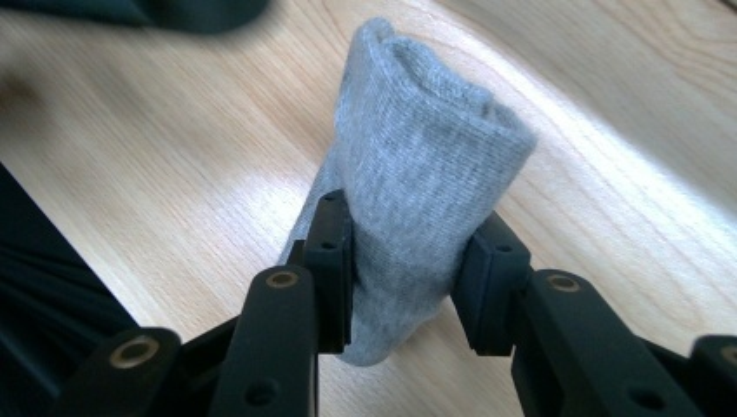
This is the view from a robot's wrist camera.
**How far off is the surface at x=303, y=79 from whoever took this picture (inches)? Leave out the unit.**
5.1

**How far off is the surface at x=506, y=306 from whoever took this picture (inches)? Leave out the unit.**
2.8

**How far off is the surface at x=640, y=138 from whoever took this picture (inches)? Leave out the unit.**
4.2

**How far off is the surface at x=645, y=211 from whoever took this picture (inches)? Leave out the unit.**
4.2

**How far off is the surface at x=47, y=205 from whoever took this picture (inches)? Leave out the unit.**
6.0

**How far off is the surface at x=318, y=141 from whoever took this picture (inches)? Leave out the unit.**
5.0

